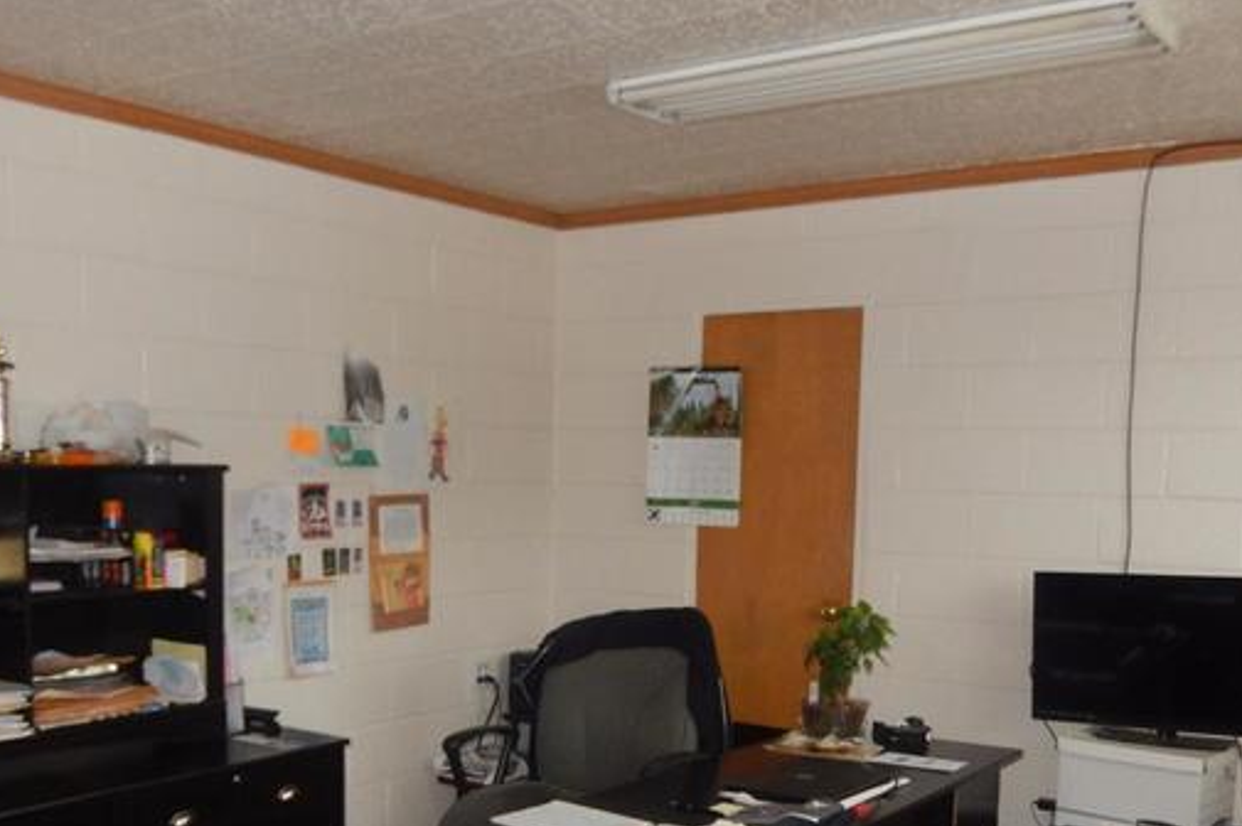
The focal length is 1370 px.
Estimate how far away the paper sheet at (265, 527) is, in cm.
419.4
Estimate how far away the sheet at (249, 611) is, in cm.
429.2
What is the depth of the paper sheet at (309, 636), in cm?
439.1
